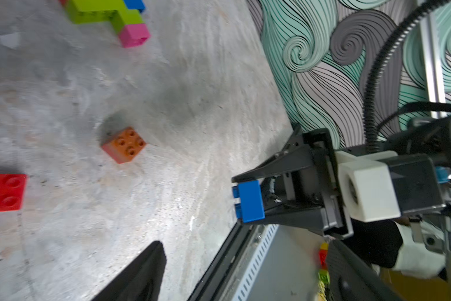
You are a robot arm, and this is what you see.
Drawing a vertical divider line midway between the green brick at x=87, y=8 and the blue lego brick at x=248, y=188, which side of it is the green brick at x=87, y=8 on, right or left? Left
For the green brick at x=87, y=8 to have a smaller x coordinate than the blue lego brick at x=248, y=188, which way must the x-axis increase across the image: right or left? Right
